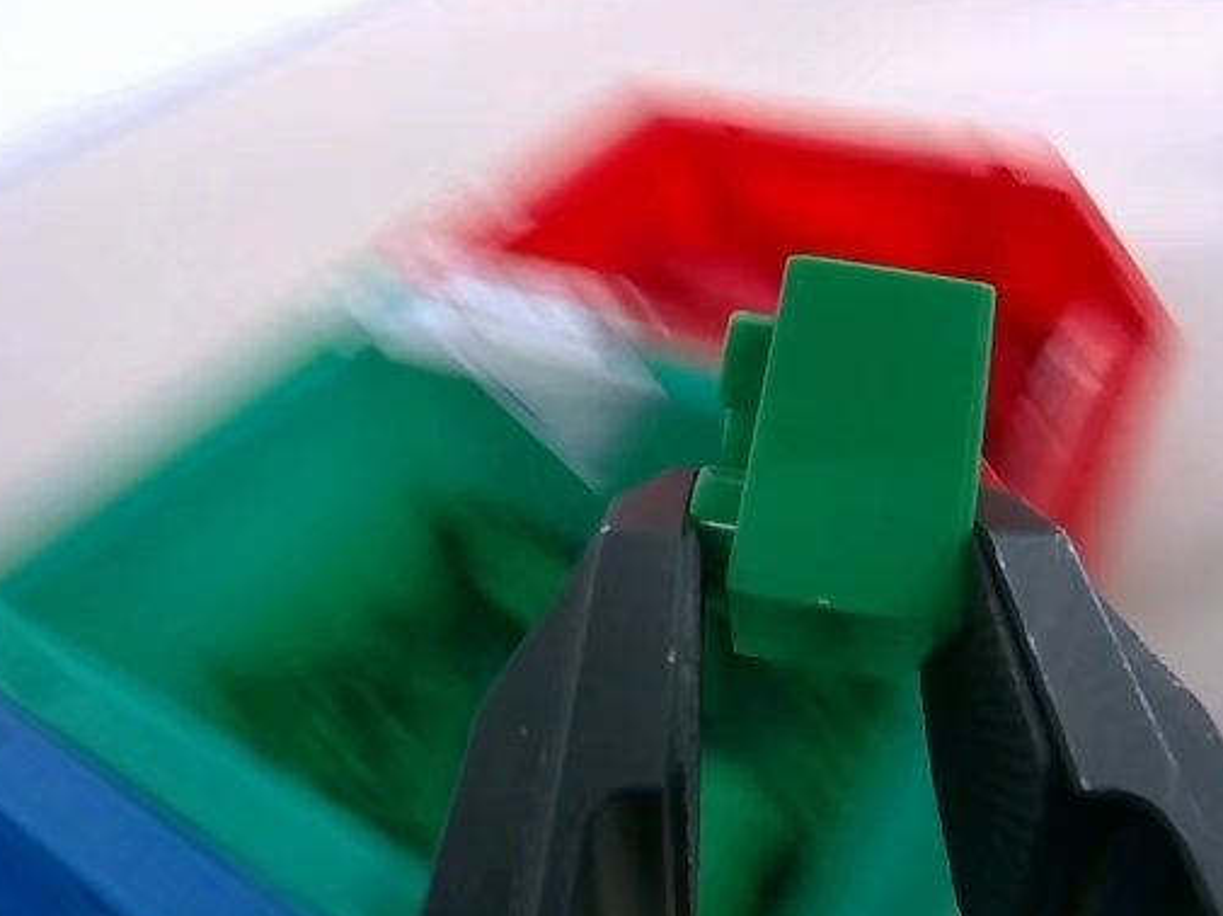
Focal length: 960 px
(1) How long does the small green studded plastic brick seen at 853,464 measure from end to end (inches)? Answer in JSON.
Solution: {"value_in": 1.5}
